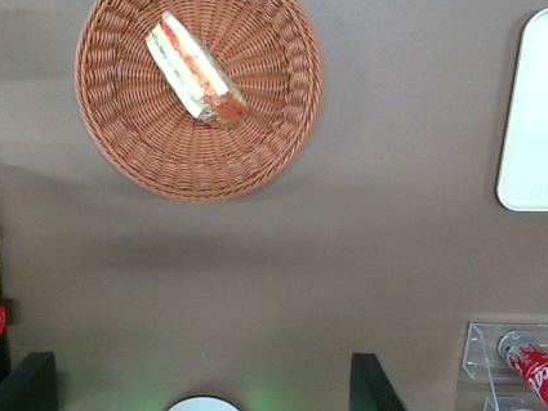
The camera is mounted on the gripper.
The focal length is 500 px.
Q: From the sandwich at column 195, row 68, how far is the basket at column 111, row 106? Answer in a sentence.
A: The Euclidean distance from the sandwich at column 195, row 68 to the basket at column 111, row 106 measures 14.5 cm.
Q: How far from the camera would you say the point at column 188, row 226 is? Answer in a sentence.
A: The point at column 188, row 226 lies at roughly 69.6 cm from the camera.
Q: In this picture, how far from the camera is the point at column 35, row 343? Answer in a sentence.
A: Judging by eye, the point at column 35, row 343 is 73.5 cm from the camera.
